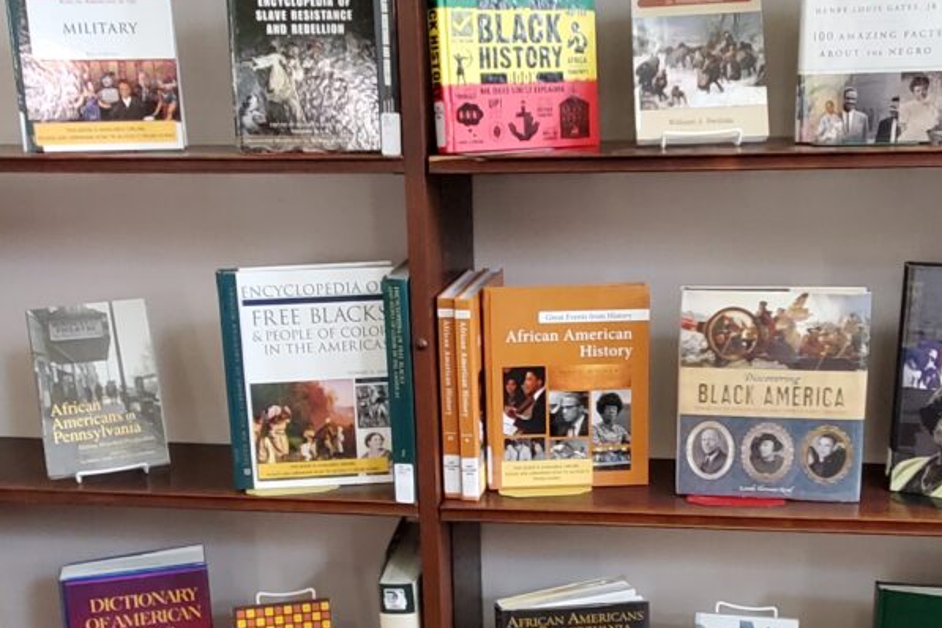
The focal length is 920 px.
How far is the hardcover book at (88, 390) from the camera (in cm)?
141.0
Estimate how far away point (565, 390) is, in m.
1.308
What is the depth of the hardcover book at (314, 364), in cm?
133.5
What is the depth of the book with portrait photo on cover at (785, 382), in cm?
127.6
